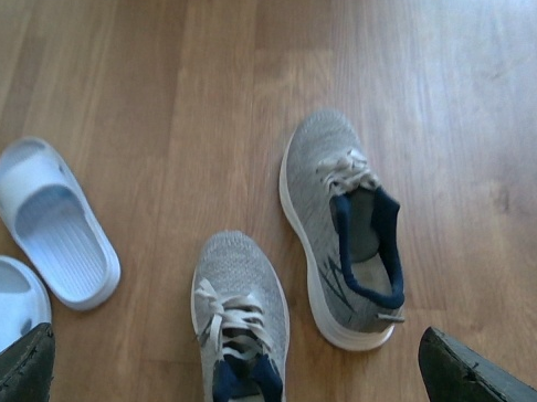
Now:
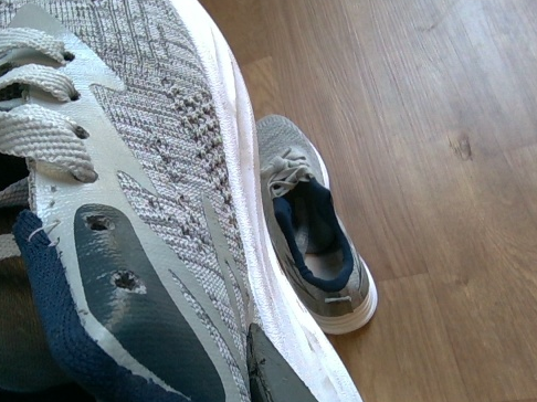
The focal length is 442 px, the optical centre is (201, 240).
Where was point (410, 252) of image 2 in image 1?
[432, 286]
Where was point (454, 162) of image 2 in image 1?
[491, 212]
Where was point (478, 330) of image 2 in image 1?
hidden
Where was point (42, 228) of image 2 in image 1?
moved
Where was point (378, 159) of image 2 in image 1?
[420, 185]
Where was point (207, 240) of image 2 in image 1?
moved
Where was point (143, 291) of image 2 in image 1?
moved
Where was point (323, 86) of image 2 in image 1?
[379, 97]
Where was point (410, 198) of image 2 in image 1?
[443, 233]
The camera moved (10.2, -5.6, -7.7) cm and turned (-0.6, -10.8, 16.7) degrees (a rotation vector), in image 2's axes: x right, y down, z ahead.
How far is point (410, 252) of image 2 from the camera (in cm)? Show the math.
Same point in image 1: (432, 286)
Lens distortion: small
Without the rotation = (432, 286) rotated by (0.6, 10.8, -16.7) degrees = (554, 197)
Shift in x = 554 - 410 = 144 px
Pixels from centre = 554 - 201 = 353 px
Depth = (focal length × move right - pixels from centre × move ahead) / shift = (442 × 10.2 - 353 × (-7.7)) / 144 = (4508.4 - (-2718.1)) / 144 = 7226.5 / 144 = 50.2 cm
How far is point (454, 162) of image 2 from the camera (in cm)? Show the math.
Same point in image 1: (491, 212)
Lens distortion: small
Without the rotation = (491, 212) rotated by (0.6, 10.8, -16.7) degrees = (602, 94)
Shift in x = 602 - 454 = 148 px
Pixels from centre = 602 - 201 = 401 px
Depth = (focal length × move right - pixels from centre × move ahead) / shift = (442 × 10.2 - 401 × (-7.7)) / 148 = (4508.4 - (-3087.7)) / 148 = 7596.1 / 148 = 51.3 cm
